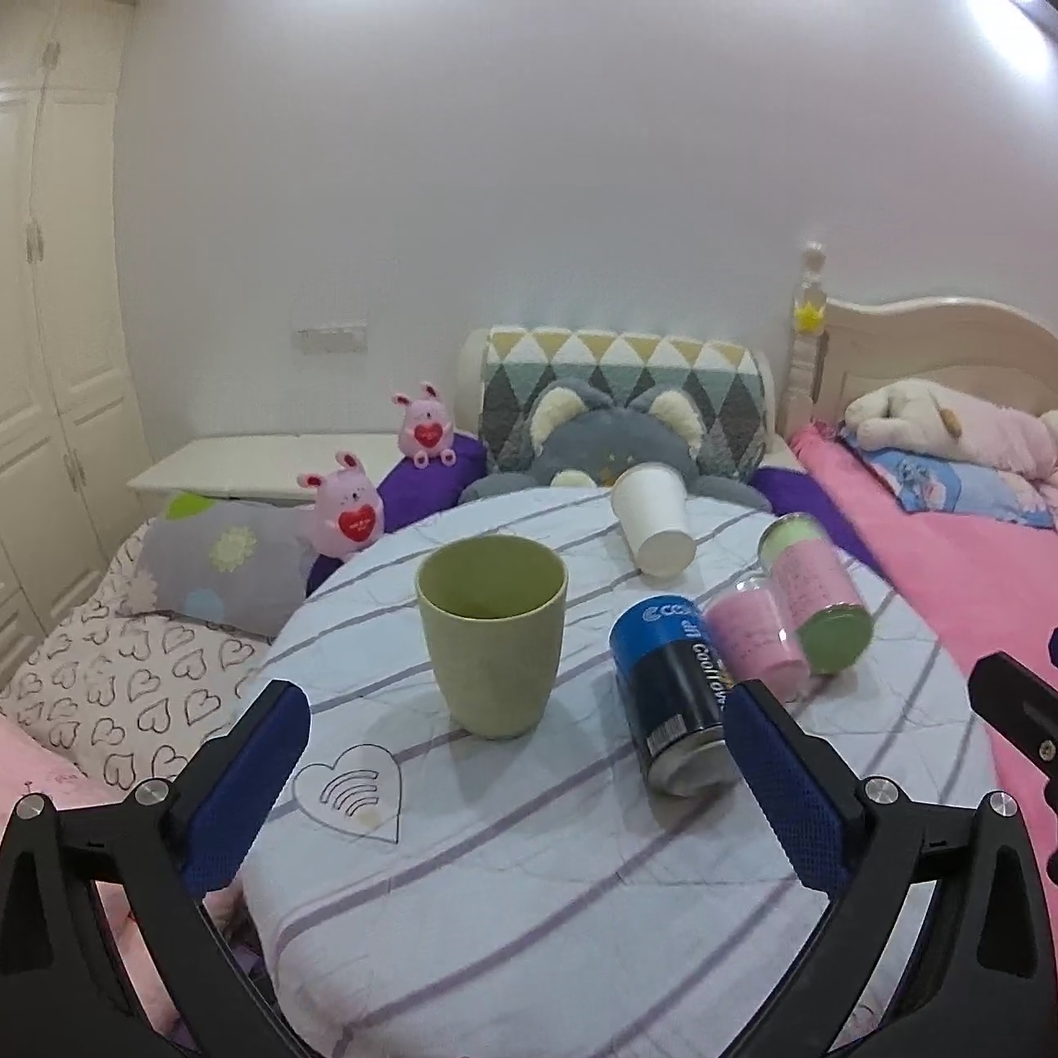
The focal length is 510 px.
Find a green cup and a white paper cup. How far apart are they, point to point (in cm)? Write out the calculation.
Green cup: pixel (492, 635), depth ≈ 23.3 cm
White paper cup: pixel (654, 516), depth ≈ 41.7 cm
Offset across the image ≈ 14.4 cm
Depth offset = 41.7 - 23.3 = 18.4 cm
Straight-line distance = sqrt(offset across the image^2 + depth offset^2) = sqrt(14.4^2 + 18.4^2) = 23.4 cm
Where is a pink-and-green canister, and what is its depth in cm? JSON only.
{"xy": [818, 602], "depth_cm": 29.8}
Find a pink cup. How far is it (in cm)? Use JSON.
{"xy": [753, 648], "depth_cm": 28.0}
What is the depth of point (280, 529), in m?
1.035
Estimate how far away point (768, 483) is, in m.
0.954
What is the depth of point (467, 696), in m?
0.262
